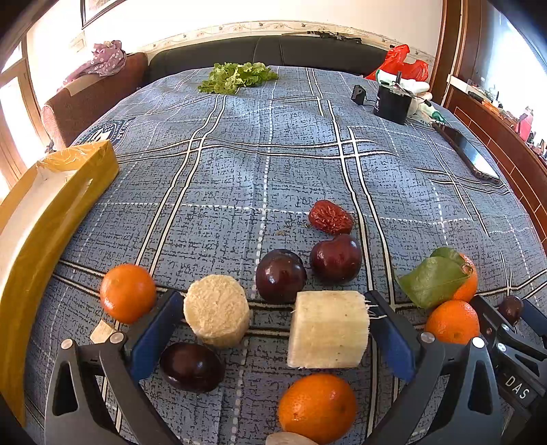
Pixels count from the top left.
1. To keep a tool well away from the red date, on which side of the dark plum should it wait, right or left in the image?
left
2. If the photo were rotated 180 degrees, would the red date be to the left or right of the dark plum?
left
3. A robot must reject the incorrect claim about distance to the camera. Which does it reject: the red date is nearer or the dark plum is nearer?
the red date is nearer
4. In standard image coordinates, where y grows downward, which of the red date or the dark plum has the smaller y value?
the red date
